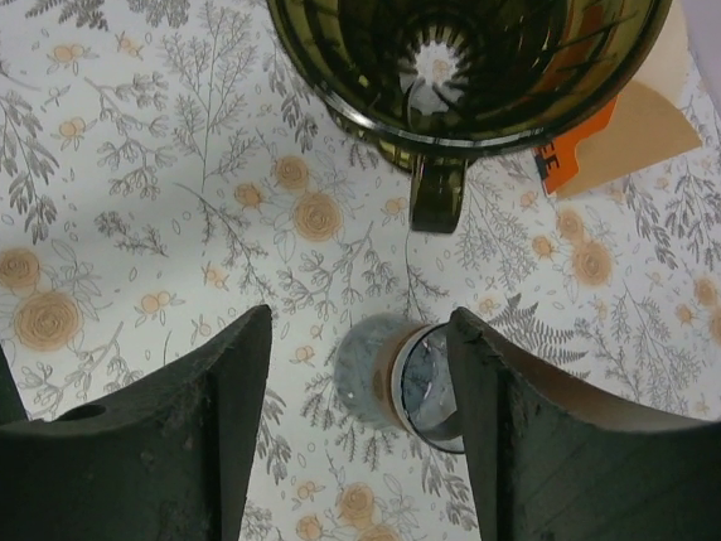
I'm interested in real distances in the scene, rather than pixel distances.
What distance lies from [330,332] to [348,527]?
146 mm

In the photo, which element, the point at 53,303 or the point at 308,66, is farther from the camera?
the point at 53,303

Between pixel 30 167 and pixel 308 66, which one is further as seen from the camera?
pixel 30 167

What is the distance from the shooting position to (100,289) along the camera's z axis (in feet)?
1.133

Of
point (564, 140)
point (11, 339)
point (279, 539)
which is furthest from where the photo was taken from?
point (564, 140)

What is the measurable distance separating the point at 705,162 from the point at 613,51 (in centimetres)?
50.3

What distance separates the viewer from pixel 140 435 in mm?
64

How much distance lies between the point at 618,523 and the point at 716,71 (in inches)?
25.29

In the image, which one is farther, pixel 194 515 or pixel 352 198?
pixel 352 198

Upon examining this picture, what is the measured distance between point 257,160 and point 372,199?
98 millimetres

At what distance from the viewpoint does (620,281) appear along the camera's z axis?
471 mm

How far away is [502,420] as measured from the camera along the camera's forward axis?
9.1 cm

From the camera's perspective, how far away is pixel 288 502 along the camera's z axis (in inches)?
14.28

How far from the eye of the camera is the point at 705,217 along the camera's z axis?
0.512 m

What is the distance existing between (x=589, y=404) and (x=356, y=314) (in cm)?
32.1

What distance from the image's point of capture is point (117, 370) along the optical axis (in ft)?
1.124

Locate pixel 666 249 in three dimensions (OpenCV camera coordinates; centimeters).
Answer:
(30.9, -2.2, 49.2)

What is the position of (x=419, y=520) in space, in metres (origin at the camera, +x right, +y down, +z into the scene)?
(0.046, 0.195, 0.388)

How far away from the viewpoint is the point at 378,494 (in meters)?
0.382

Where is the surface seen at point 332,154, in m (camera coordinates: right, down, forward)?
(-0.023, -0.096, 0.405)

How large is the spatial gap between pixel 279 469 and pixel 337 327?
112mm

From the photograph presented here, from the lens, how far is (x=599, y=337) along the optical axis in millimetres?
456

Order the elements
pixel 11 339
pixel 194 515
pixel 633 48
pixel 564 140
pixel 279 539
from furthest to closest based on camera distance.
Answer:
pixel 564 140
pixel 279 539
pixel 11 339
pixel 633 48
pixel 194 515
